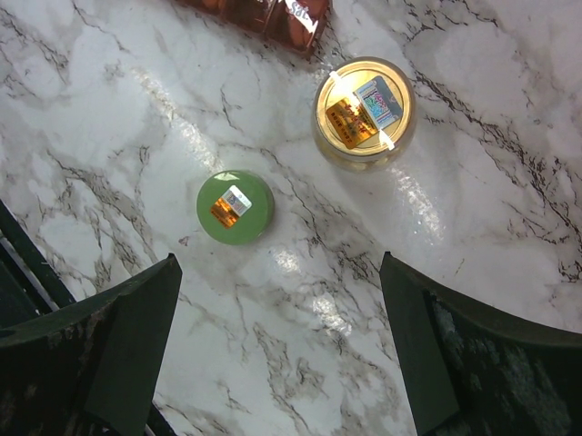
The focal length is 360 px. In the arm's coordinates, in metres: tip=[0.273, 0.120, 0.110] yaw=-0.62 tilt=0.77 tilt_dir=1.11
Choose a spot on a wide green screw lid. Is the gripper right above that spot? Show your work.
Wide green screw lid: pixel (235, 203)
Going straight down, the gripper lands at: (306, 232)
Error right in the picture: about -0.045 m
Error up in the picture: about 0.021 m
Picture right, in the arm's axes = (cos(yaw), sin(yaw)) = (cos(-0.62), sin(-0.62)) = (0.814, -0.581)
Picture up, in the arm's axes = (-sin(yaw), cos(yaw)) = (0.581, 0.814)
Move = error right * picture right + error up * picture up = -0.045 * (0.814, -0.581) + 0.021 * (0.581, 0.814) = (-0.024, 0.043) m
Target = tip + move = (0.273, 0.120) + (-0.024, 0.043) = (0.249, 0.163) m
Distance to move = sqrt((-0.024)^2 + 0.043^2) = 0.049 m
Lined up (within 0.02 m)? 0.049 >= 0.02, so no
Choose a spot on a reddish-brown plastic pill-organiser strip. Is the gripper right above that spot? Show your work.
Reddish-brown plastic pill-organiser strip: pixel (294, 23)
Going straight down, the gripper lands at: (306, 232)
Error right in the picture: about -0.003 m
Error up in the picture: about 0.126 m
Picture right, in the arm's axes = (cos(yaw), sin(yaw)) = (cos(-0.62), sin(-0.62)) = (0.814, -0.581)
Picture up, in the arm's axes = (-sin(yaw), cos(yaw)) = (0.581, 0.814)
Move = error right * picture right + error up * picture up = -0.003 * (0.814, -0.581) + 0.126 * (0.581, 0.814) = (0.071, 0.104) m
Target = tip + move = (0.273, 0.120) + (0.071, 0.104) = (0.344, 0.224) m
Distance to move = sqrt(0.071^2 + 0.104^2) = 0.126 m
Lined up (within 0.02 m)? 0.126 >= 0.02, so no
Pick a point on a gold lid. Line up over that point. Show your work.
Gold lid: pixel (356, 73)
Going straight down, the gripper lands at: (306, 232)
Error right in the picture: about 0.031 m
Error up in the picture: about 0.076 m
Picture right, in the arm's axes = (cos(yaw), sin(yaw)) = (cos(-0.62), sin(-0.62)) = (0.814, -0.581)
Picture up, in the arm's axes = (-sin(yaw), cos(yaw)) = (0.581, 0.814)
Move = error right * picture right + error up * picture up = 0.031 * (0.814, -0.581) + 0.076 * (0.581, 0.814) = (0.069, 0.044) m
Target = tip + move = (0.273, 0.120) + (0.069, 0.044) = (0.342, 0.164) m
Distance to move = sqrt(0.069^2 + 0.044^2) = 0.082 m
Already lined up (within 0.02 m)? 0.082 >= 0.02, so no
